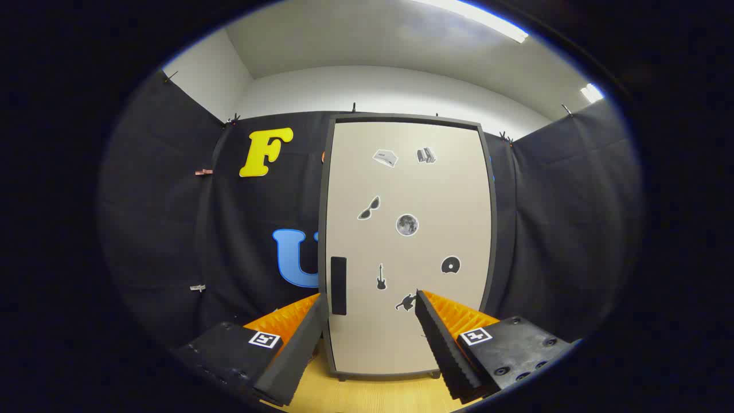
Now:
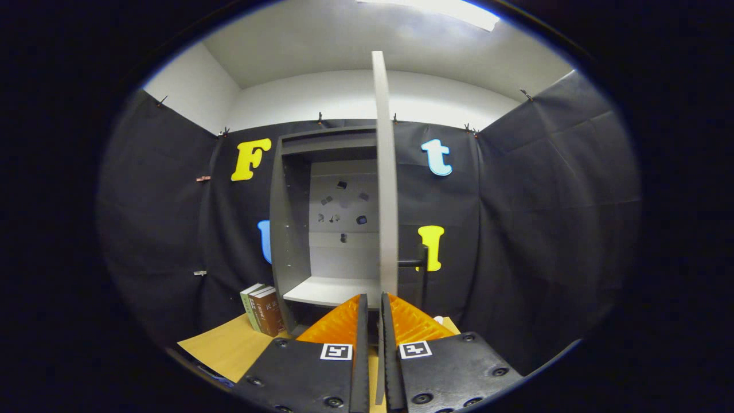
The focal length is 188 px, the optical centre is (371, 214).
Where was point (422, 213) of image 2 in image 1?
hidden
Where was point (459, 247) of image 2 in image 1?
[498, 257]
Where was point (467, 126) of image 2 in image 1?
[502, 134]
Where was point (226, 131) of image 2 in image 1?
[235, 118]
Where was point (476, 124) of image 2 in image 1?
[509, 133]
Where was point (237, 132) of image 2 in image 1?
[249, 119]
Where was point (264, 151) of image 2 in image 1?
[283, 142]
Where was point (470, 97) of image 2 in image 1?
[500, 104]
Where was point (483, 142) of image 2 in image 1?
[520, 152]
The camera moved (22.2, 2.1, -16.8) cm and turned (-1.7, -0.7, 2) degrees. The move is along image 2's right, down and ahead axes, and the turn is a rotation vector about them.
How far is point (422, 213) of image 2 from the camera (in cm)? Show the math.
Same point in image 1: hidden, so can't triangulate
Depth by eye ≈ 109.1 cm
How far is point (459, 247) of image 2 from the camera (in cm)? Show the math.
Same point in image 1: (498, 257)
Lens distortion: too large to triangulate
Depth by eye ≈ 108.3 cm
